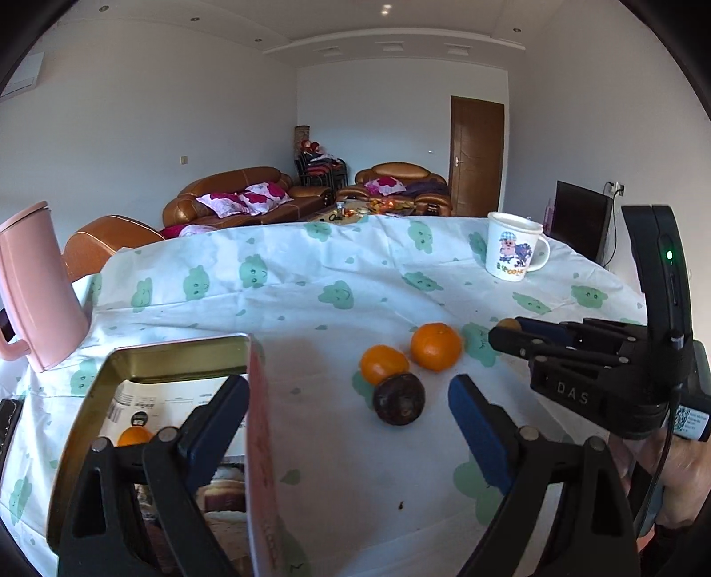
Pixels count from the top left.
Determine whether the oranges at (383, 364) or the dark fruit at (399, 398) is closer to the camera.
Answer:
dark fruit
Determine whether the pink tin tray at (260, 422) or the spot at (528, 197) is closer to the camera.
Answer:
pink tin tray at (260, 422)
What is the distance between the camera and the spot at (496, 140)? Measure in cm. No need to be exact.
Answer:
323
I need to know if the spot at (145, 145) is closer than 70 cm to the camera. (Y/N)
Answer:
N
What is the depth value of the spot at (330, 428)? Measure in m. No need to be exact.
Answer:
0.18
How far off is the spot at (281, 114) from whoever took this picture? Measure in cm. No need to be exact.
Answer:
349
